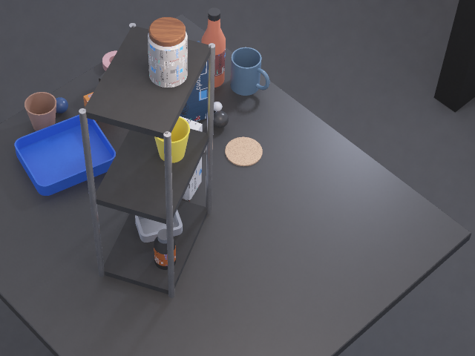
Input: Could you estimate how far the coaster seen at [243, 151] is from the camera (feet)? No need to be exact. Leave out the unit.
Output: 8
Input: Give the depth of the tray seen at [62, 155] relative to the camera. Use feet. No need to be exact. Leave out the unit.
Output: 8
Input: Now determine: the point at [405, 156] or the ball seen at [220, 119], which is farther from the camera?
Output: point at [405, 156]
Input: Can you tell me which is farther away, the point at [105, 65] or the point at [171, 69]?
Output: point at [105, 65]
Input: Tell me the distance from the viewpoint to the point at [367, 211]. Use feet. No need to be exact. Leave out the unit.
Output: 8
